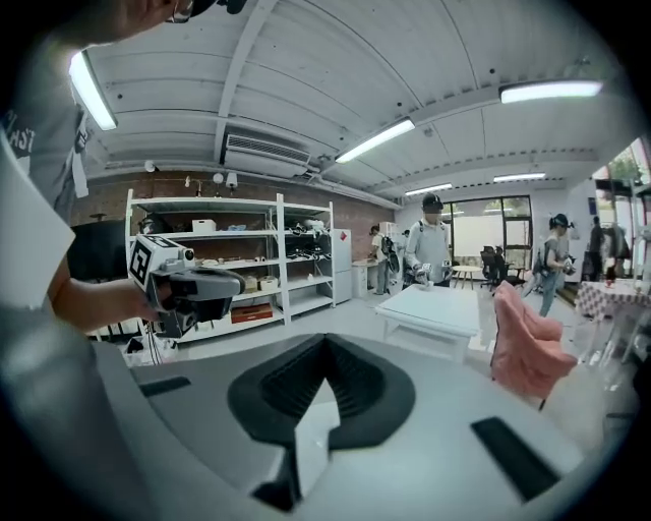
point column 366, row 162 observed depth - 2.66 m
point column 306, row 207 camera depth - 2.34 m
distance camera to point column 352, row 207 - 3.90 m
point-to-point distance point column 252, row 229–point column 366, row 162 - 2.47 m
